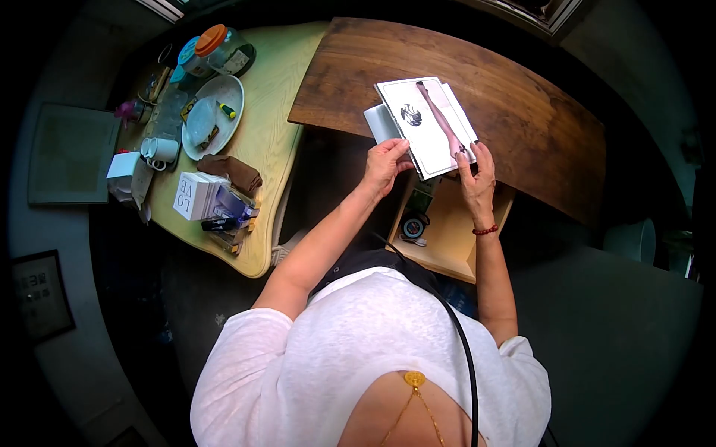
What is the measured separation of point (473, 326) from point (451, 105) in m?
0.42

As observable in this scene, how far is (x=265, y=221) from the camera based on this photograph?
61.8 centimetres

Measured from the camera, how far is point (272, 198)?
609mm

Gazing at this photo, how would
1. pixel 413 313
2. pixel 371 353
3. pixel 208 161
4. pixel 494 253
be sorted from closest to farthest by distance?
pixel 371 353 → pixel 413 313 → pixel 494 253 → pixel 208 161

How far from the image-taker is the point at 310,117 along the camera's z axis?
47.4cm

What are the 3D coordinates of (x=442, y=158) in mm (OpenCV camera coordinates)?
(149, -113, 386)

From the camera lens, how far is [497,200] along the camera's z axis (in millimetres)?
521

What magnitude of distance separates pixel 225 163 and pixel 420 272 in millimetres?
607

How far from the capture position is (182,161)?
0.66 m

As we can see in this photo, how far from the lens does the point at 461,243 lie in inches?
23.92

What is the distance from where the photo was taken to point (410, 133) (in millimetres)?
384

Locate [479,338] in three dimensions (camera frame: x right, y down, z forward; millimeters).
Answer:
(138, 135, 215)

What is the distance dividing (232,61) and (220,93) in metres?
0.13

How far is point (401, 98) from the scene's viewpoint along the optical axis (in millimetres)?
393

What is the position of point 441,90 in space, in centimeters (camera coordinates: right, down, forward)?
(17.7, -28.3, 41.7)

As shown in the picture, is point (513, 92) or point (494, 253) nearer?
point (494, 253)

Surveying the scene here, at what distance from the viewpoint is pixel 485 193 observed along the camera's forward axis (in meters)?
0.34

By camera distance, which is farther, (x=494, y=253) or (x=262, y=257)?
(x=262, y=257)

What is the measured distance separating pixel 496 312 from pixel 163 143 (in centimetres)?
110.0

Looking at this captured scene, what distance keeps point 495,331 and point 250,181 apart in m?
0.65

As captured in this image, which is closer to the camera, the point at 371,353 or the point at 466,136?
the point at 371,353

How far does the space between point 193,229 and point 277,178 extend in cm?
42.1

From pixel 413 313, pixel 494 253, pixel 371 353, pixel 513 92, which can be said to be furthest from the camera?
pixel 513 92
